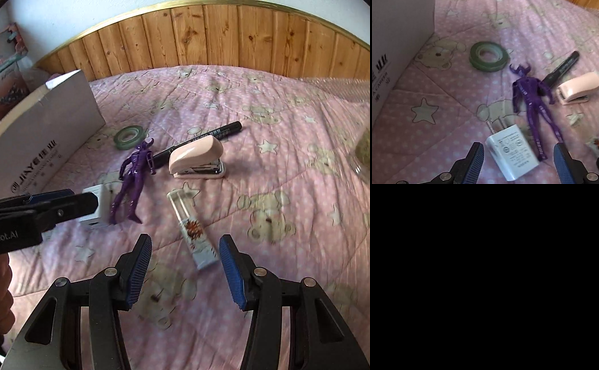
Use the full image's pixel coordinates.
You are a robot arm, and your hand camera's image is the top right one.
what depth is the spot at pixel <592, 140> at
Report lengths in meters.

0.148m

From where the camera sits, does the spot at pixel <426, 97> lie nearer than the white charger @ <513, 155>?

no

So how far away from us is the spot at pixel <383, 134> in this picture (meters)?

0.128m

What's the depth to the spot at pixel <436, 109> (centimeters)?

15.2cm

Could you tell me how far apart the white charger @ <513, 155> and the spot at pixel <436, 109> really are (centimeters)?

8.5cm

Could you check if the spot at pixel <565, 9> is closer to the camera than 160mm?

no

